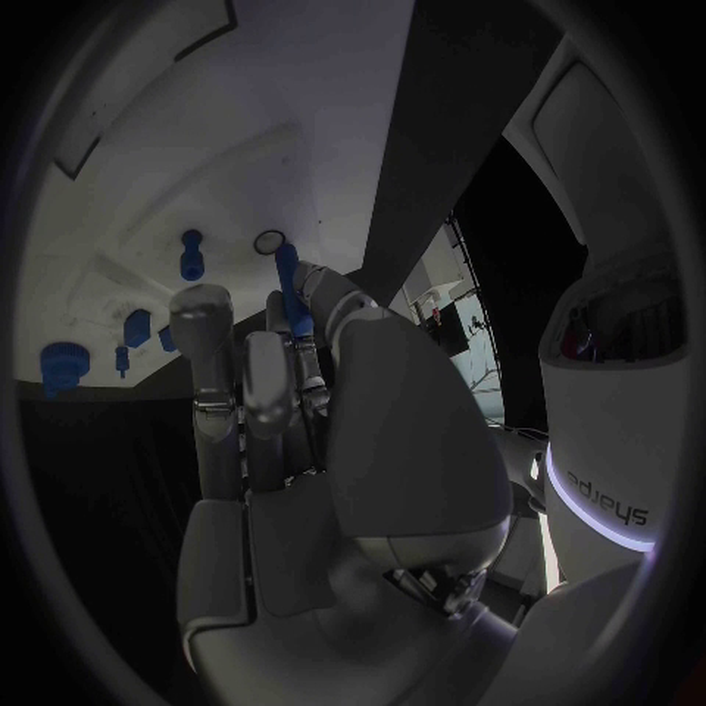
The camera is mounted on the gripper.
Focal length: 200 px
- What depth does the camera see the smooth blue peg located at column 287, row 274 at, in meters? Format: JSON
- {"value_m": 0.129}
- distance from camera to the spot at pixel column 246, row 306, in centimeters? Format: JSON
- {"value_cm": 18.8}
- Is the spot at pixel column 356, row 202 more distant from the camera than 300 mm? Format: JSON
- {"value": false}
